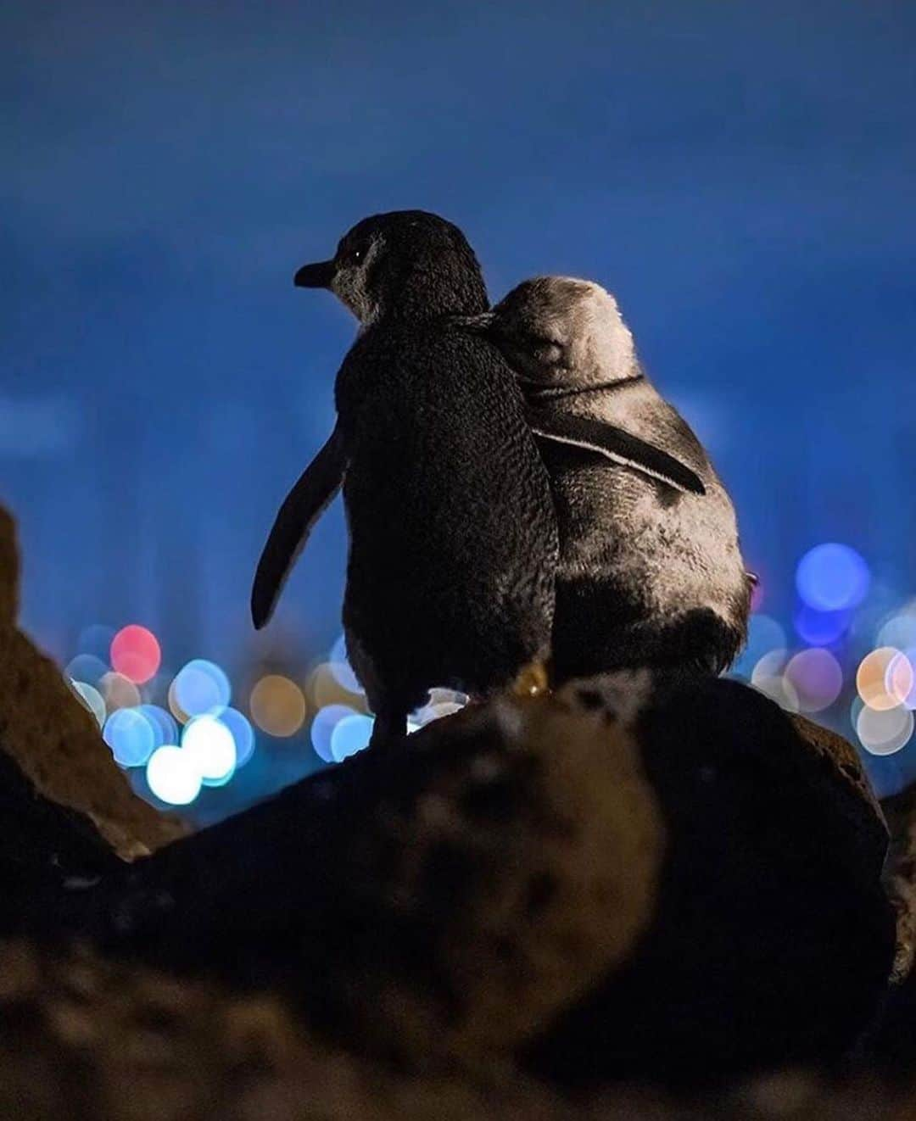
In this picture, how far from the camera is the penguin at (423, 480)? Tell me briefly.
Roughly 1.60 m.
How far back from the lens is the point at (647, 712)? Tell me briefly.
Somewhere near 1.43 m.
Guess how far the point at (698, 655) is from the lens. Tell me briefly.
Around 1.63 m.
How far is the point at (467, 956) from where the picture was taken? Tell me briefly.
Approximately 1.34 m.
